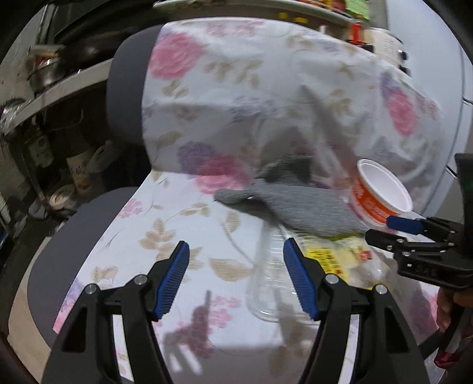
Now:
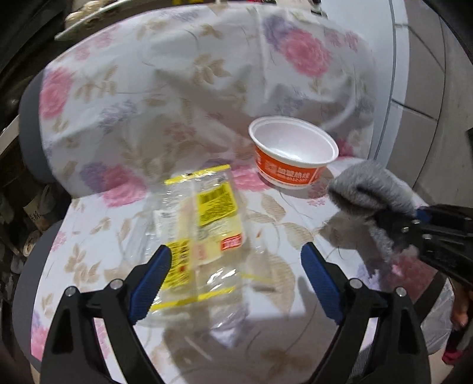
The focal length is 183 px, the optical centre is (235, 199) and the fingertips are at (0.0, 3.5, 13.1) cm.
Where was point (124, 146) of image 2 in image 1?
[247, 141]
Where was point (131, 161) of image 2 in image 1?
[246, 157]
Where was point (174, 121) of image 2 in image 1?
[303, 137]
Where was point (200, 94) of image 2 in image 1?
[330, 123]
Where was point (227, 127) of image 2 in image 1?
[337, 158]
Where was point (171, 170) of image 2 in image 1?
[279, 179]
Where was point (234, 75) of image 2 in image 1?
[356, 117]
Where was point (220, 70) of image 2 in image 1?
[348, 109]
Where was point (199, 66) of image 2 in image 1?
[335, 99]
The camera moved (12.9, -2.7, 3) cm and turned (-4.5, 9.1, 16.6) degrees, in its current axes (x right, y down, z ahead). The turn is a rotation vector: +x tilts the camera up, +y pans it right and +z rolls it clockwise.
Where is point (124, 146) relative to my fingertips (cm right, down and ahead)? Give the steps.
Match in image 1: (247, 141)
Lens distortion: too large to triangulate
Depth by eye ≈ 25.7 cm
Right of the camera ≈ -18.9 cm
Down from the camera ≈ -8.8 cm
Offset = (right, down, depth) - fingertips = (-18.9, -8.8, 25.7) - (0.0, 3.5, 13.1) = (-18.9, -12.3, 12.6) cm
Would the fingertips close on that exact spot? no
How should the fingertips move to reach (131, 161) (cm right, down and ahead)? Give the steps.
Match in image 1: (246, 157)
Lens distortion: too large to triangulate
Depth by eye ≈ 28.0 cm
Right of the camera ≈ -18.5 cm
Down from the camera ≈ -6.6 cm
Offset = (right, down, depth) - fingertips = (-18.5, -6.6, 28.0) - (0.0, 3.5, 13.1) = (-18.5, -10.1, 14.9) cm
Would the fingertips close on that exact spot? no
